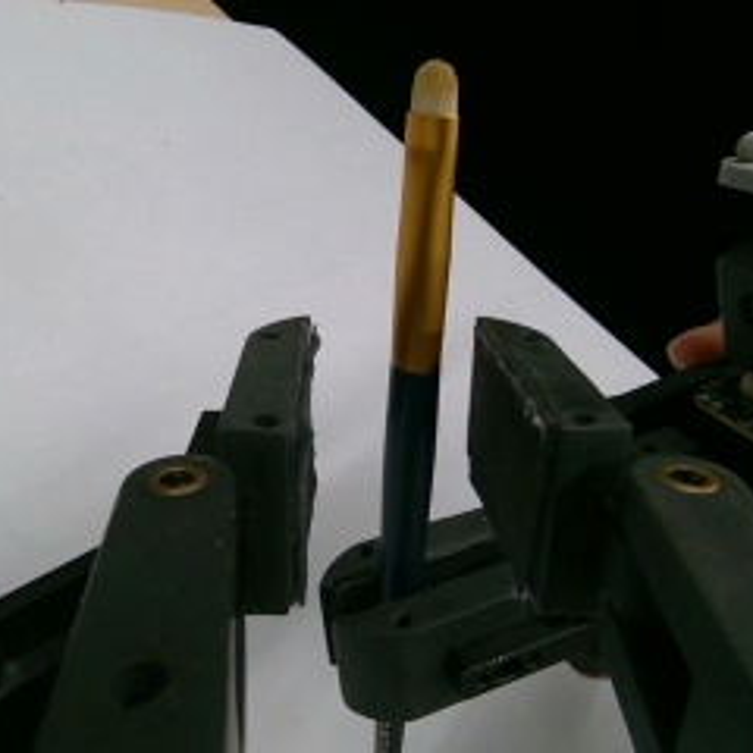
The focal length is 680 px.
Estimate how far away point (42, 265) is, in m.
0.263
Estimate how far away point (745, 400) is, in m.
0.150
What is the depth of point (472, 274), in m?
0.426
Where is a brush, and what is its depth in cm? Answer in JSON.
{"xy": [421, 283], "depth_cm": 8.5}
